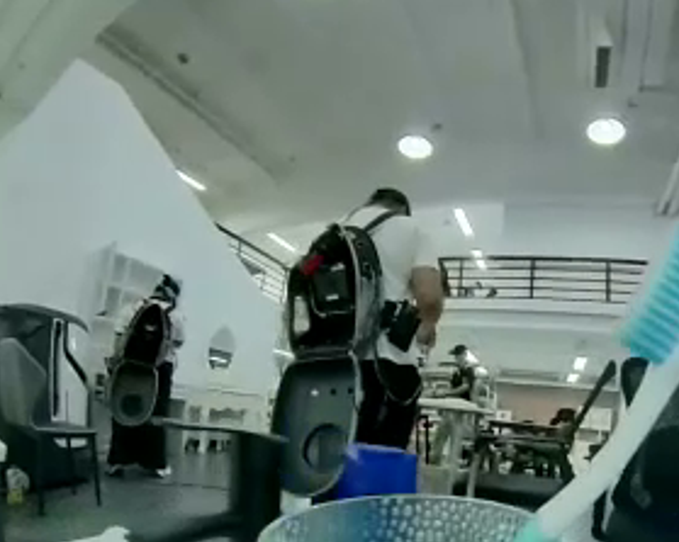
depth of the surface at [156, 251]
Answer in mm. 3876 mm
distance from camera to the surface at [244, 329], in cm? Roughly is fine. 492 cm
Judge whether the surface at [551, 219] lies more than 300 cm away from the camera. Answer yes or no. yes
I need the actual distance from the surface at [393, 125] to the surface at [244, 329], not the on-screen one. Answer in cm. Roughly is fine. 397 cm
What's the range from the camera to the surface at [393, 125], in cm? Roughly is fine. 625 cm
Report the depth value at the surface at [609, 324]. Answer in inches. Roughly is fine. 179 in
